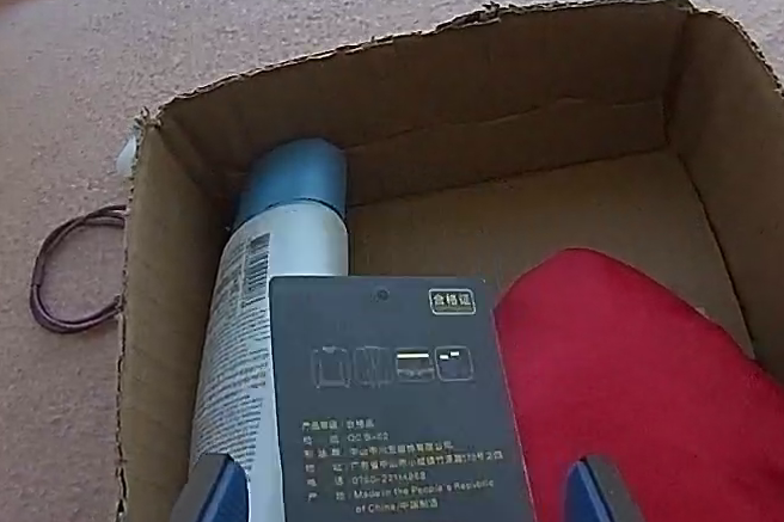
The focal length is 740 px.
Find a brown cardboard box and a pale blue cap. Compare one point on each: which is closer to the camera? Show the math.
Brown cardboard box: pixel (641, 134), depth: about 22.8 cm
Pale blue cap: pixel (302, 171), depth: about 20.4 cm
Depths: 20.4 < 22.8
Closer: pale blue cap
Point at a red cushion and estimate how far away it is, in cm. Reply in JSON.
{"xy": [614, 366], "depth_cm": 16.1}
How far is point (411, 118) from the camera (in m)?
0.214
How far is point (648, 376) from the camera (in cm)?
16.0
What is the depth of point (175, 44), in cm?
30.2
